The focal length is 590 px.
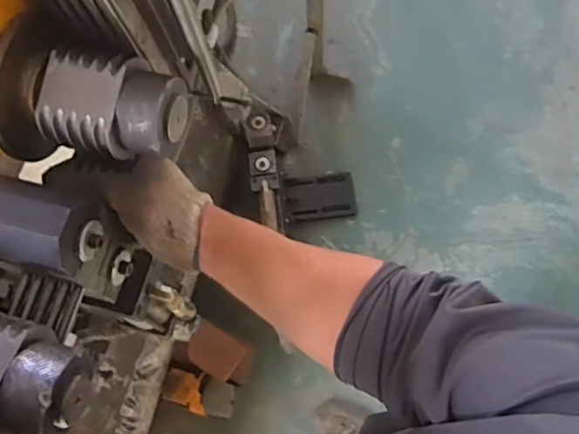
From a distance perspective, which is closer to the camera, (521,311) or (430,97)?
(521,311)

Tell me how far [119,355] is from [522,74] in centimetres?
137.9

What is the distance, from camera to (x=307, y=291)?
1.618ft

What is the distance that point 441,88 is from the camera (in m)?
1.800

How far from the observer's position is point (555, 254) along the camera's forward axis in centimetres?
156.9

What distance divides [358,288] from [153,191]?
189mm

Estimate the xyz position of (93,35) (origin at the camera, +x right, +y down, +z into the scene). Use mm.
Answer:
(-155, -144, 469)

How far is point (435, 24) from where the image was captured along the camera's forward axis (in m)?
1.856

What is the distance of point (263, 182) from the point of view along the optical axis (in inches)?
57.31

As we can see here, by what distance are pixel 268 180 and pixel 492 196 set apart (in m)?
0.662

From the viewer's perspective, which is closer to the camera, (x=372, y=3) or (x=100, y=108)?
(x=100, y=108)

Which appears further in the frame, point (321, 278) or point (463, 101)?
point (463, 101)

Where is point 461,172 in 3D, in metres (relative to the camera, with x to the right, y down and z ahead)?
(0.502, -0.131, 1.719)

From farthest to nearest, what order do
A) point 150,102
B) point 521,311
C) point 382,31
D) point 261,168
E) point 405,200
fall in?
point 382,31, point 405,200, point 261,168, point 150,102, point 521,311

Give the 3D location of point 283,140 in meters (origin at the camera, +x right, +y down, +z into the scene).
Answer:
(-0.016, -0.220, 1.702)

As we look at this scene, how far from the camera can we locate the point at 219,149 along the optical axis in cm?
153.1

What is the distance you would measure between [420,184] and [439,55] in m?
0.431

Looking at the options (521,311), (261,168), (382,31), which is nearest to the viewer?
(521,311)

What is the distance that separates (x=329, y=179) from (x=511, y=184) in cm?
52.6

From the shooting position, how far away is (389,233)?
5.461 ft

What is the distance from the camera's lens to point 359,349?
480 millimetres

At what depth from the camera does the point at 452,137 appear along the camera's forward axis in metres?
1.760

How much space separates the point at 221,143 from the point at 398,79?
633mm
